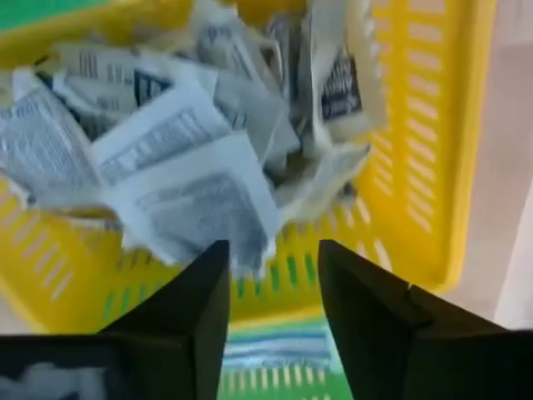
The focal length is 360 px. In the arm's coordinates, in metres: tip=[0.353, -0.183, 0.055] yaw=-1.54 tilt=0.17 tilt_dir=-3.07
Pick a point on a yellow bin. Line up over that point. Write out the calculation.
Yellow bin: at (51, 262)
Where the gripper would land: (282, 248)
Gap right in the image ≈ -0.087 m
Gap up in the image ≈ -0.020 m
Image right, in the arm's axes = (cos(yaw), sin(yaw)) = (cos(-1.54), sin(-1.54)) = (0.031, -1.000)
Image up, in the arm's axes = (-sin(yaw), cos(yaw)) = (1.000, 0.031)
Move = gap right × image right + gap up × image up = -0.087 × (0.031, -1.000) + (-0.020) × (1.000, 0.031) = (-0.023, 0.086) m
Goal = tip + move = (0.353, -0.183) + (-0.023, 0.086) = (0.330, -0.097) m
Length of the move = √((-0.023)² + 0.086²) = 0.089 m
Lined up before moving (within 0.02 m)? 0.089 ≥ 0.02, so no
